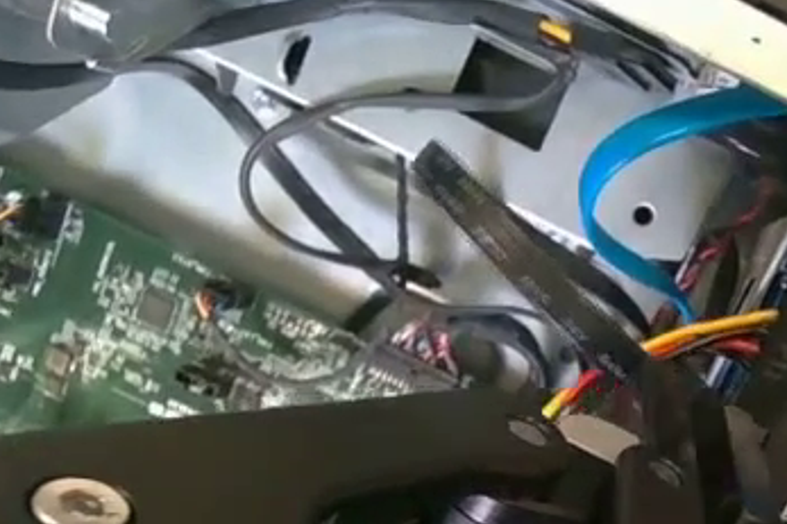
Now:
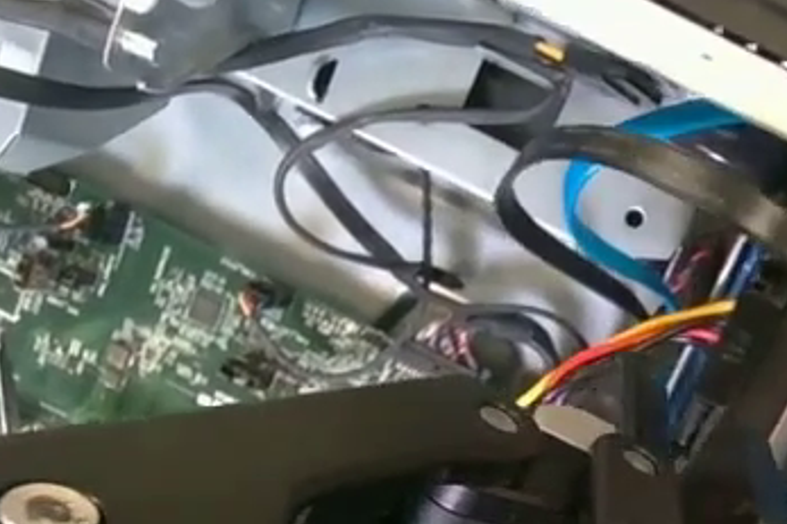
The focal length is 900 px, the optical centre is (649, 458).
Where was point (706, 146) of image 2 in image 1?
[736, 138]
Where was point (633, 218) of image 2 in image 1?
[642, 215]
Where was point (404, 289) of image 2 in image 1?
[377, 287]
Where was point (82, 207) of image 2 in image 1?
[13, 197]
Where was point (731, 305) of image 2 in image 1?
[772, 314]
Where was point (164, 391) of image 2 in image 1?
[111, 399]
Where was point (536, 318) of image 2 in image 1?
[521, 319]
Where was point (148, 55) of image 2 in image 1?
[100, 28]
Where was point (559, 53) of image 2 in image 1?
[565, 33]
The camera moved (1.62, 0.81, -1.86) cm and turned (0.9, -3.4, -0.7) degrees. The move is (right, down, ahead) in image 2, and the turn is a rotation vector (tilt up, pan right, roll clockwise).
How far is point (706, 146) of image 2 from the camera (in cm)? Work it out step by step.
In image 1: (736, 138)
Lens distortion: small
With the camera's turn undone = (736, 138) rotated by (-0.9, 3.4, 0.7) degrees = (793, 153)
Shift in x = 793 − 706 = 87 px
Pixels from centre = 793 − 649 = 144 px
Depth = (focal length × move right − pixels from centre × move ahead) ÷ shift = (900 × 1.62 − 144 × (-1.86)) ÷ 87 = (1458 − (-267.84)) ÷ 87 = 1725.84 ÷ 87 = 19.8 cm
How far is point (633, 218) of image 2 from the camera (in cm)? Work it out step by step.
In image 1: (642, 215)
Lens distortion: small
With the camera's turn undone = (642, 215) rotated by (-0.9, 3.4, 0.7) degrees = (698, 230)
Shift in x = 698 − 633 = 65 px
Pixels from centre = 698 − 649 = 49 px
Depth = (focal length × move right − pixels from centre × move ahead) ÷ shift = (900 × 1.62 − 49 × (-1.86)) ÷ 65 = (1458 − (-91.14)) ÷ 65 = 1549.14 ÷ 65 = 23.8 cm
